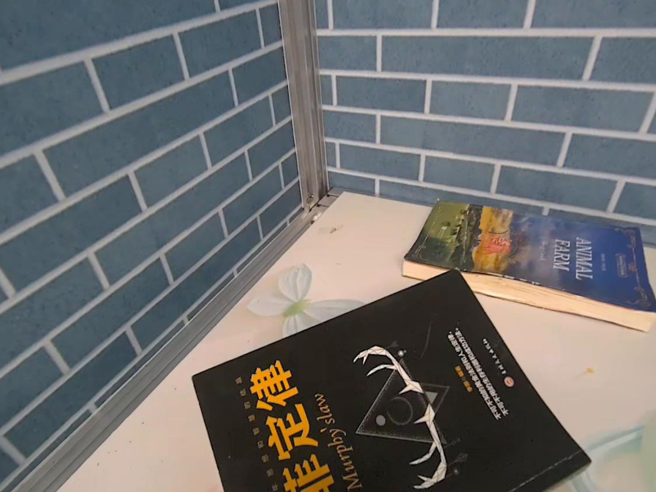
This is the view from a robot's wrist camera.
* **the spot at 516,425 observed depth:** 0.25 meters.
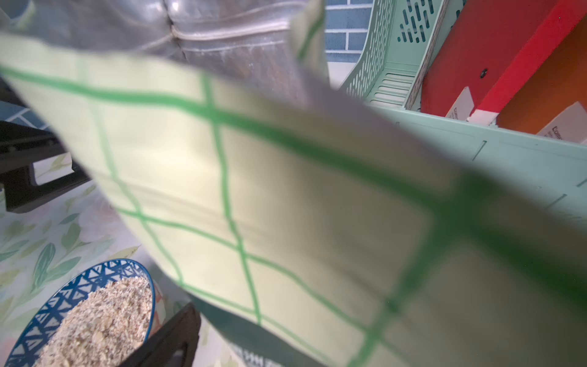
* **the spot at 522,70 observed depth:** 0.16 meters.
